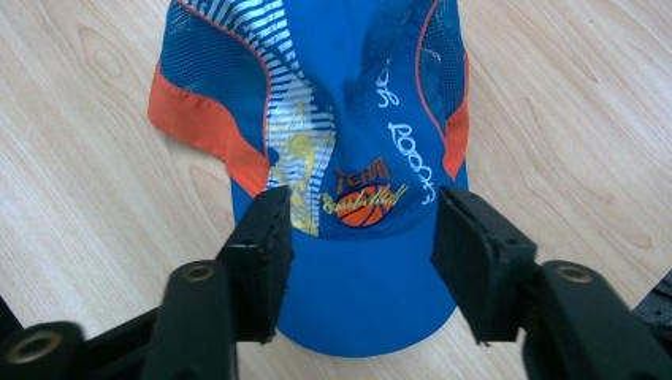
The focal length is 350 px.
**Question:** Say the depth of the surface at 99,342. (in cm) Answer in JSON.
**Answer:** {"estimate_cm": 6.0}

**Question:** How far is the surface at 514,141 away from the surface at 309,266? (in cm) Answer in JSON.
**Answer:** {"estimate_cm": 17.6}

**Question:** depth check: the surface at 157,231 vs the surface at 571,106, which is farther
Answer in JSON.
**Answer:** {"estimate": "surface at 571,106"}

